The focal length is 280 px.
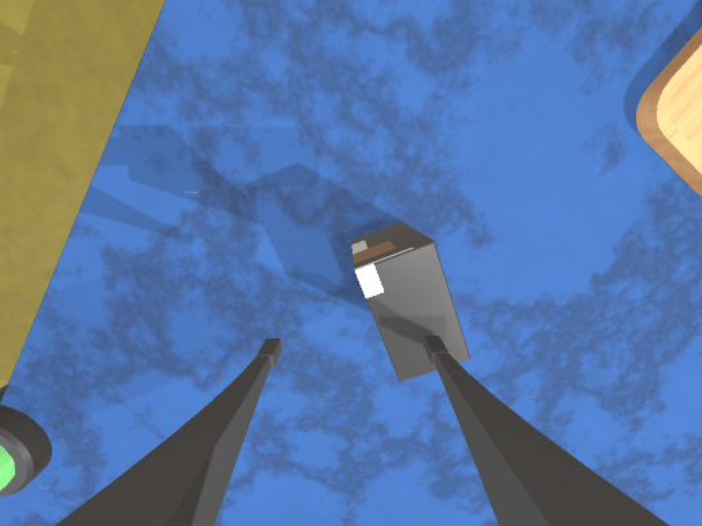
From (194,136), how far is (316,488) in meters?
0.348

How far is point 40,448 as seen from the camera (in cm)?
26.3

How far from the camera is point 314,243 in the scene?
0.227 m

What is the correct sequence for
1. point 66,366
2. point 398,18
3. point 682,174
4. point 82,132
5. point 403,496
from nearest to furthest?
point 398,18, point 682,174, point 66,366, point 403,496, point 82,132

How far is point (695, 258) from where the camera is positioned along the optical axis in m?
0.238

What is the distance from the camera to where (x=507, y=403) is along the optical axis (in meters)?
0.272

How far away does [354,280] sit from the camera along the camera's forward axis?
0.236 metres

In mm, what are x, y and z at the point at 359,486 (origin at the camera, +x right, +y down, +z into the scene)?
(9, 234, 296)

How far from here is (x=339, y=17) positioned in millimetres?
188

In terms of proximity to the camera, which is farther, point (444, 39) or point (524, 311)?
point (524, 311)

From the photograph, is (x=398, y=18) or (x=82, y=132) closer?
(x=398, y=18)

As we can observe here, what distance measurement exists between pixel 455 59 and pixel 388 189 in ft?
0.319

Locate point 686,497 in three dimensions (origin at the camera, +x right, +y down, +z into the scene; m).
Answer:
(0.368, 0.258, 0.311)

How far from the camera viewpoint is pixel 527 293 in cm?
24.3

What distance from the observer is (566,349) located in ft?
0.847

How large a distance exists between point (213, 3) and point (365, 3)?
0.325 ft

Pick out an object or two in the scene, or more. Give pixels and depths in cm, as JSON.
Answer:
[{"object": "box", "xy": [407, 296], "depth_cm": 14.8}]

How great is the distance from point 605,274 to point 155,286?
377 mm
